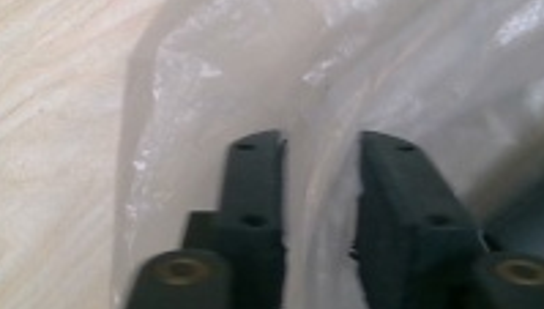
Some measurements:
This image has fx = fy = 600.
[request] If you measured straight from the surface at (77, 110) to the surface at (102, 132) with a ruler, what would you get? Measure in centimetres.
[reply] 0.9 centimetres
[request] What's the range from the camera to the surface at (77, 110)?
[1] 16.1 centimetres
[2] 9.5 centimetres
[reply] 1
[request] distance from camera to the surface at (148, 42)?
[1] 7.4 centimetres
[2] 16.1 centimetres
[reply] 2
